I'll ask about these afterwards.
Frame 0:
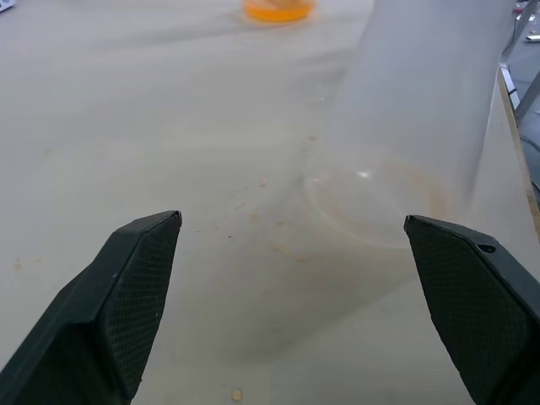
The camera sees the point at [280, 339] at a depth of 12.0cm.
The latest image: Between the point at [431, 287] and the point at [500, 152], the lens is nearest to the point at [431, 287].
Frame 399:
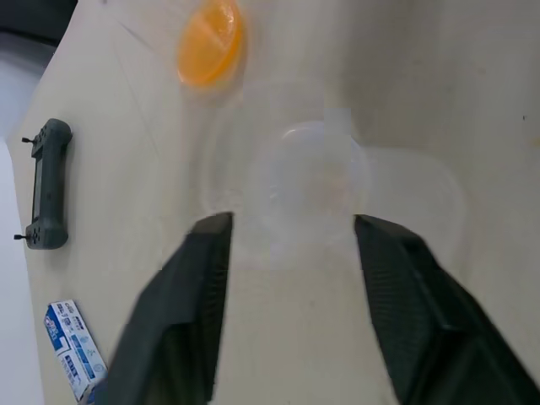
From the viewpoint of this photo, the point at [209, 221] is 9.2cm away.
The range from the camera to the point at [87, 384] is 39.9cm.
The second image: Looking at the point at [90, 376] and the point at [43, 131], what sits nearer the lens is the point at [90, 376].
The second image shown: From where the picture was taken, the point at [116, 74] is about 50.9cm away.
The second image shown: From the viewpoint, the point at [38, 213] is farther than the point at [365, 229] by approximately 43.3cm.
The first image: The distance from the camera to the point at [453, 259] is 7.9cm.
